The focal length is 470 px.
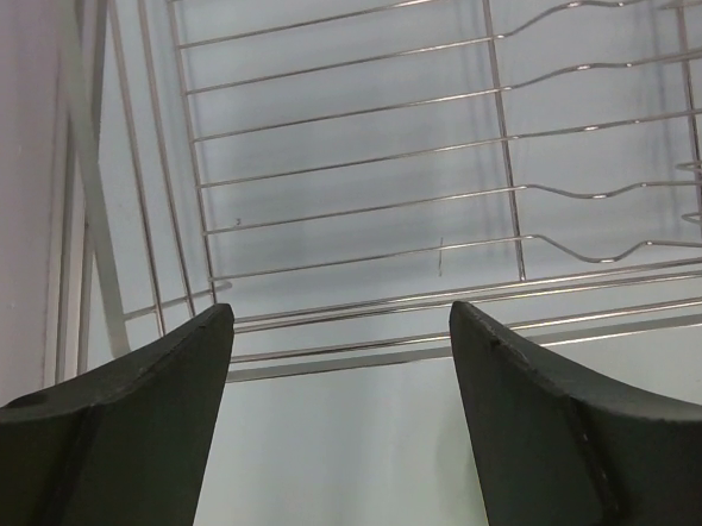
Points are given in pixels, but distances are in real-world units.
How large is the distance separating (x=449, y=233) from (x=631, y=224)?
115 millimetres

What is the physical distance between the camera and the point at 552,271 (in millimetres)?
301

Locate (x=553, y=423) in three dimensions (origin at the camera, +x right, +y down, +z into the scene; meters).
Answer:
(0.034, 0.026, 0.077)

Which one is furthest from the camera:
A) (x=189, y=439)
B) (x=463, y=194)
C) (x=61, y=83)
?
(x=61, y=83)

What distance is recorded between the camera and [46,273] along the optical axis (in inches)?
13.88

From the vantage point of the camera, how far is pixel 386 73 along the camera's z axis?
0.299 meters

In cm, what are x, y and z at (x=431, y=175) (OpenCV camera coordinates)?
(5.2, -5.7, 30.2)

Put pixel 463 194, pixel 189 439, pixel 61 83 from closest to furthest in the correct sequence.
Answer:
pixel 189 439 → pixel 463 194 → pixel 61 83

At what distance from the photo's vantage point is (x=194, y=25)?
30.6 cm

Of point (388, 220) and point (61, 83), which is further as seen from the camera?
point (61, 83)

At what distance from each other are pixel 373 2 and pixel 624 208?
208 millimetres

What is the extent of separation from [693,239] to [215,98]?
1.056ft

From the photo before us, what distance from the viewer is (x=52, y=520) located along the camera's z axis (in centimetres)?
6.4

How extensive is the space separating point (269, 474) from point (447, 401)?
134 millimetres

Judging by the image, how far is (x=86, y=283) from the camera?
0.329 meters

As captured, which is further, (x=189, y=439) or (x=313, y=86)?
(x=313, y=86)

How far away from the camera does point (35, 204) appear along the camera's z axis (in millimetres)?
348

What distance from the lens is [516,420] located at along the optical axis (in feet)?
0.307

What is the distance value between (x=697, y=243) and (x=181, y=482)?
0.325 m

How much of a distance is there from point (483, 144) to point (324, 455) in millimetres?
234

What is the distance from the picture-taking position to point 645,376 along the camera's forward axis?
0.302 meters

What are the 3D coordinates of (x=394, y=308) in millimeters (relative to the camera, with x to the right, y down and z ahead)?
(29, 30, 310)
